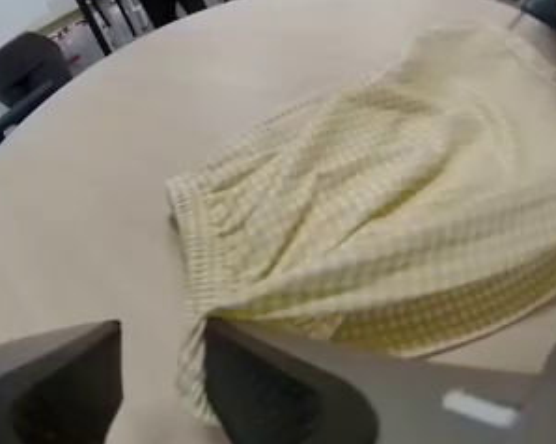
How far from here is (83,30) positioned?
192.1 centimetres

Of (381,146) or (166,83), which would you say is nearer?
(381,146)

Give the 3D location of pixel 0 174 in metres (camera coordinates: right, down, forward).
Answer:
(-0.377, -0.059, 0.260)

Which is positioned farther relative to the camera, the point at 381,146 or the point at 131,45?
the point at 131,45

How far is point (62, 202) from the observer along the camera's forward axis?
0.722 ft

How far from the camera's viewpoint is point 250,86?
0.288 meters

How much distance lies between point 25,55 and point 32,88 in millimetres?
170

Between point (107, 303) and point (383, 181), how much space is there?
0.625ft

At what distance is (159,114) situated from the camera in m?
0.281

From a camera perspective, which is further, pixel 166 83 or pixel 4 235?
pixel 166 83

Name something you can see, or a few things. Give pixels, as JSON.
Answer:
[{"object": "pants", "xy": [426, 198]}]

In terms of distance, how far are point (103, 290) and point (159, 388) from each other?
8.0cm

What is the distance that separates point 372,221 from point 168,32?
0.515 m

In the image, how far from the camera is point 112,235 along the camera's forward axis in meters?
0.195

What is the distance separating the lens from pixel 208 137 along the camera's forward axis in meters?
0.246

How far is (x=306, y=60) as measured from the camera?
0.305 meters

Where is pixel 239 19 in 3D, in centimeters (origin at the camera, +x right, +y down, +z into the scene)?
(-4.3, -34.6, 41.7)

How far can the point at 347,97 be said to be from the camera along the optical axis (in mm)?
197
